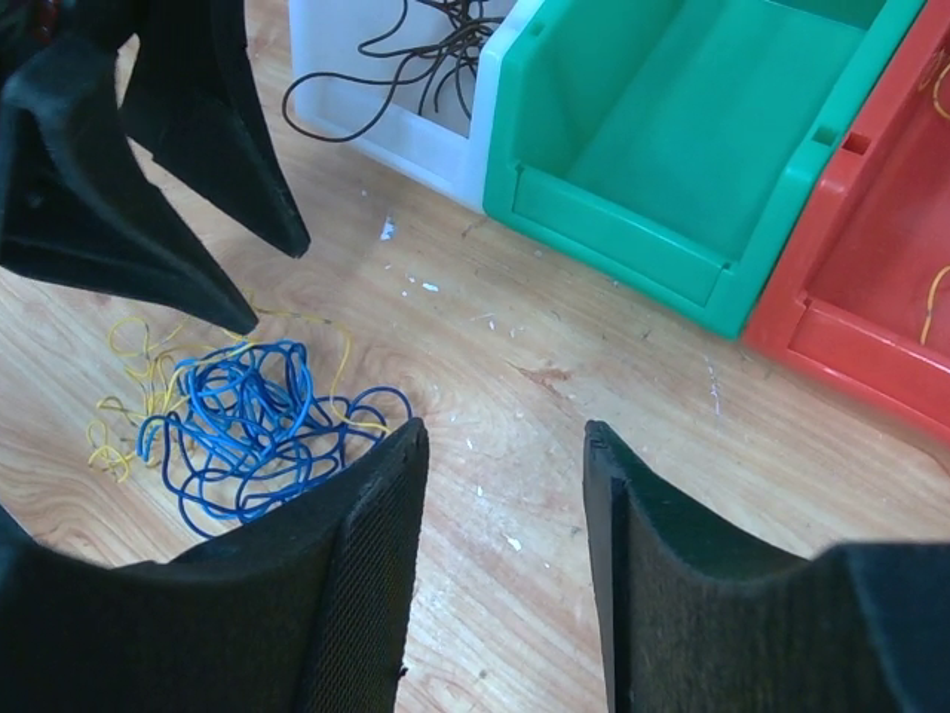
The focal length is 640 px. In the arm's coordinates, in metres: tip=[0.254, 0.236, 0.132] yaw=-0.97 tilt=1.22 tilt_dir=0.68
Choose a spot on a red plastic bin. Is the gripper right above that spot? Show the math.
Red plastic bin: pixel (925, 201)
Going straight down, the gripper lands at: (583, 500)
Offset right in the image ≈ 0.147 m
Offset up in the image ≈ 0.115 m
Image right, in the arm's axes = (cos(yaw), sin(yaw)) = (cos(-0.97), sin(-0.97)) = (0.565, -0.825)
Image up, in the arm's axes = (-sin(yaw), cos(yaw)) = (0.825, 0.565)
Move = offset right · image right + offset up · image up = 0.147 · (0.565, -0.825) + 0.115 · (0.825, 0.565) = (0.178, -0.056) m
Goal = tip + move = (0.254, 0.236) + (0.178, -0.056) = (0.432, 0.180) m
Length of the move = √(0.178² + (-0.056)²) = 0.187 m
Lined up (within 0.02 m)? 0.187 ≥ 0.02, so no
